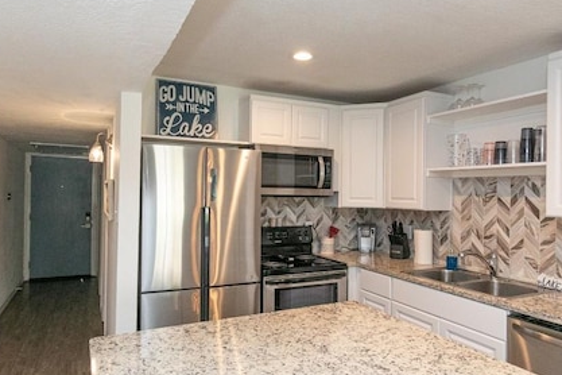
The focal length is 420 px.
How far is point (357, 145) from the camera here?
12.2 ft

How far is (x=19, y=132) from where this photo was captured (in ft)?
14.8

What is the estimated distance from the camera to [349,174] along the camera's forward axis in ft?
12.3

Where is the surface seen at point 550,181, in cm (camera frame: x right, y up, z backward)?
(151, 3, -236)

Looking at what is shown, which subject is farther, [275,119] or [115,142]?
[275,119]

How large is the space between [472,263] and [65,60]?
9.84 feet

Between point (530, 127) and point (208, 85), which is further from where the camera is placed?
point (208, 85)

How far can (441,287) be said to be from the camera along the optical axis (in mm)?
2650

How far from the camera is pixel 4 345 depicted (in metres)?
3.90

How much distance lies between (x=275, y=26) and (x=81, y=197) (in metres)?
5.90

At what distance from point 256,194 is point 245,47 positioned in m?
1.05

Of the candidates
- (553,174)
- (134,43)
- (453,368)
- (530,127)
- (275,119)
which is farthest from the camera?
(275,119)

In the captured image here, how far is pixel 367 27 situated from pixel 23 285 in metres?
6.44

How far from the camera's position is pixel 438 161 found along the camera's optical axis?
3304mm

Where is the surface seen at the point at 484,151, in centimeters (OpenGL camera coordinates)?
(142, 25, -295)

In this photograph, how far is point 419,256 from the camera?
3459mm

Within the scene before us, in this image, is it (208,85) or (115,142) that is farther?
(208,85)

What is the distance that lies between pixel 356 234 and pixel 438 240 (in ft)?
2.91

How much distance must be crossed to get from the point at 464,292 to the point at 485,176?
3.31 feet

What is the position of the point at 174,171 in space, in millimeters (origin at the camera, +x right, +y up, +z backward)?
(-715, 103, -2838)

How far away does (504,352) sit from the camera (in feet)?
7.45

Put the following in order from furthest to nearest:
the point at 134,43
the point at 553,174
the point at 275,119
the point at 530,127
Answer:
the point at 275,119 → the point at 530,127 → the point at 553,174 → the point at 134,43

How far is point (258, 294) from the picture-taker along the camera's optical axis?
122 inches
